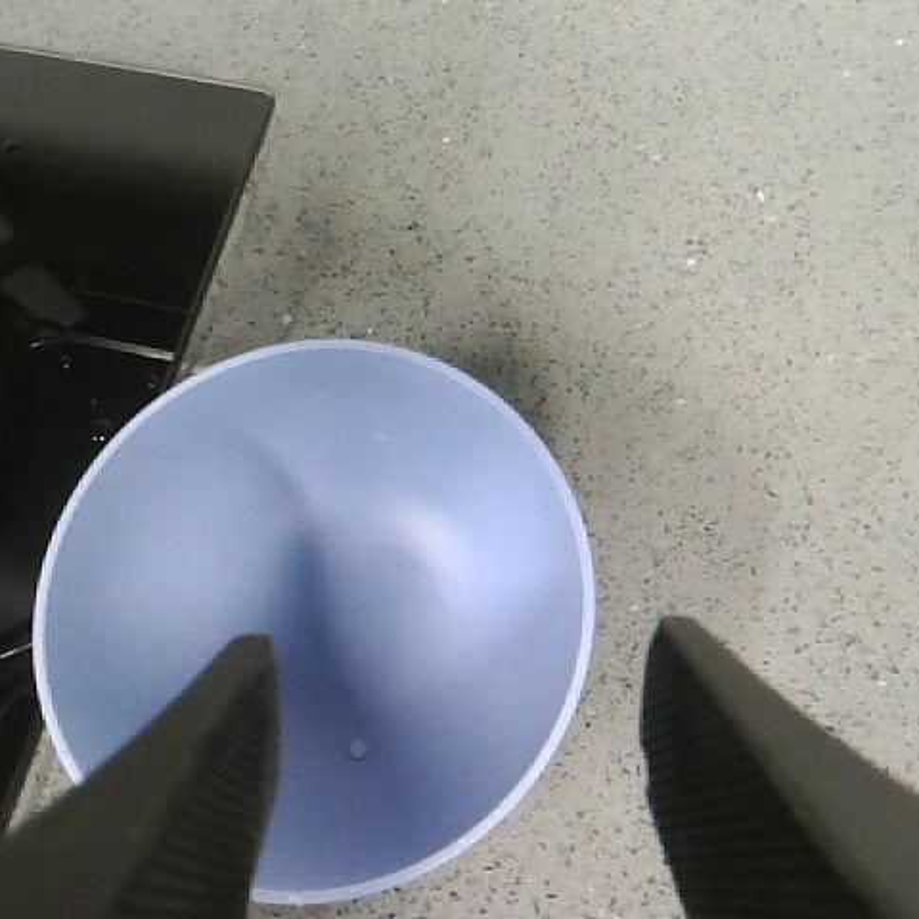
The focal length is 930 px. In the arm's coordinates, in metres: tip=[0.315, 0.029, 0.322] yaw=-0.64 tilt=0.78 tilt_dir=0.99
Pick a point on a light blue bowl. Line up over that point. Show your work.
Light blue bowl: at (345, 498)
Where the gripper would land: (505, 776)
Gap right in the image ≈ -0.051 m
Gap up in the image ≈ 0.092 m
Image right, in the arm's axes = (cos(yaw), sin(yaw)) = (cos(-0.64), sin(-0.64)) = (0.802, -0.597)
Image up, in the arm's axes = (-sin(yaw), cos(yaw)) = (0.597, 0.802)
Move = gap right × image right + gap up × image up = -0.051 × (0.802, -0.597) + 0.092 × (0.597, 0.802) = (0.014, 0.104) m
New position = tip + move = (0.315, 0.029) + (0.014, 0.104) = (0.329, 0.133) m
Length of the move = √(0.014² + 0.104²) = 0.105 m
Lined up before the move (within 0.02 m)? 0.105 ≥ 0.02, so no
